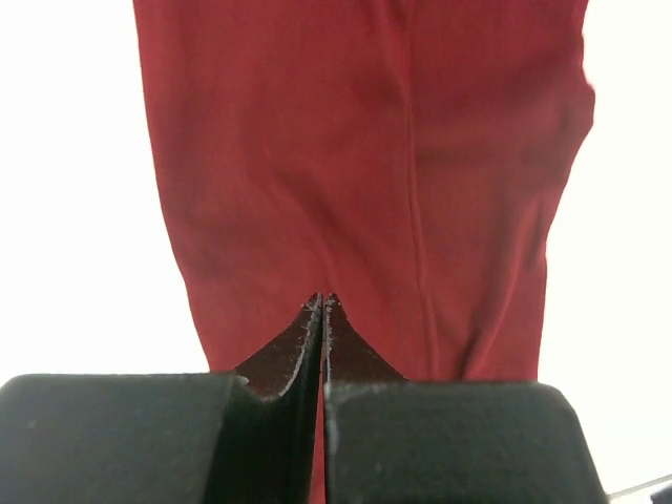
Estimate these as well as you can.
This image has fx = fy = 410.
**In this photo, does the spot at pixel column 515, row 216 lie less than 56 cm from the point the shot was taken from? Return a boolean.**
true

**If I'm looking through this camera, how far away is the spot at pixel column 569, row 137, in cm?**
22.3 cm

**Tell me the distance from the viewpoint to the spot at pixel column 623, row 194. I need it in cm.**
25.3 cm

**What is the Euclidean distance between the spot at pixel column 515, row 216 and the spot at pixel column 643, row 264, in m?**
0.121 m

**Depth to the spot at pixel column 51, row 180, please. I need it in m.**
0.174 m

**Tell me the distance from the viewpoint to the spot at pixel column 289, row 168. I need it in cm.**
18.8 cm

